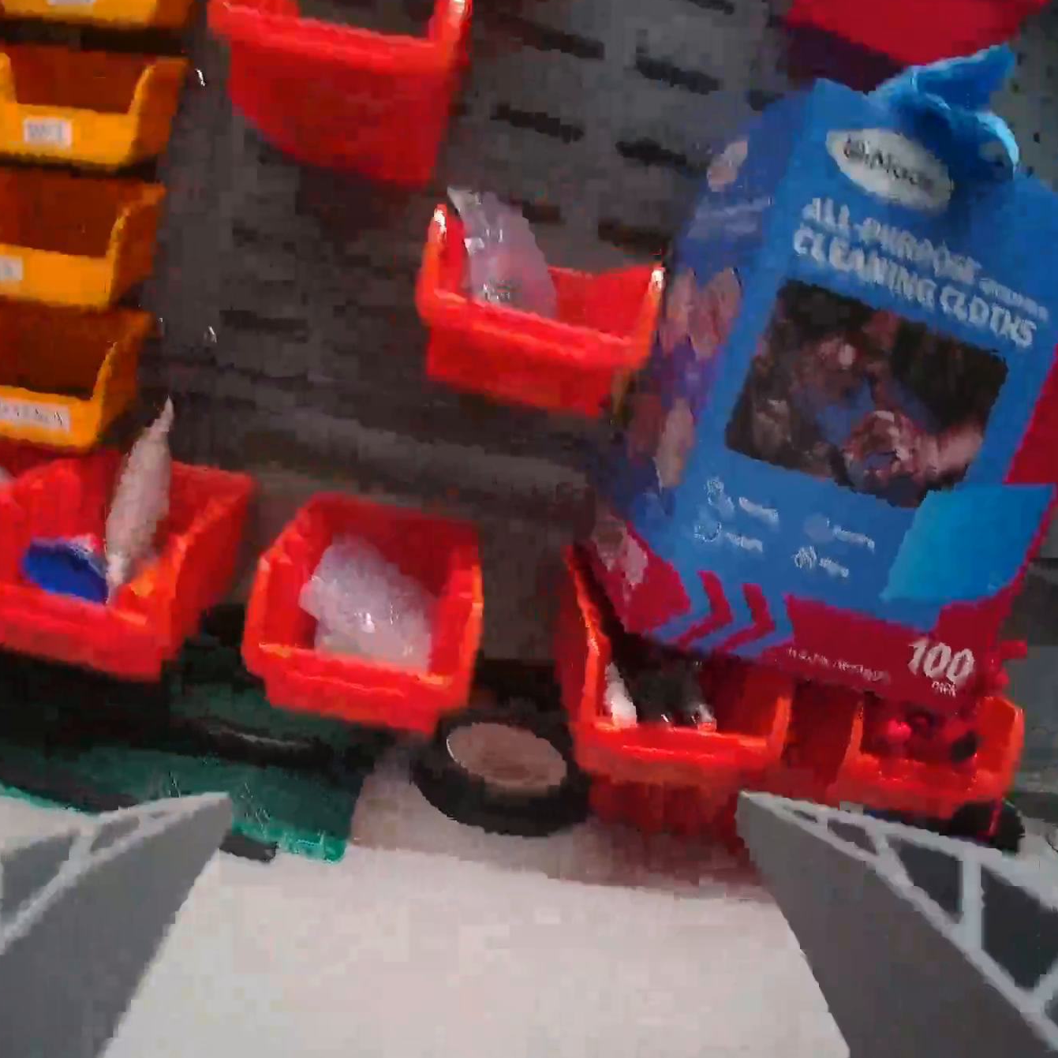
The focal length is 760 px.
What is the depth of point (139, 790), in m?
0.438
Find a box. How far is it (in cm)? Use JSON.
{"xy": [866, 397], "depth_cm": 30.8}
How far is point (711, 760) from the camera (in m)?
0.379
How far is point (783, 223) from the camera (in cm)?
28.7
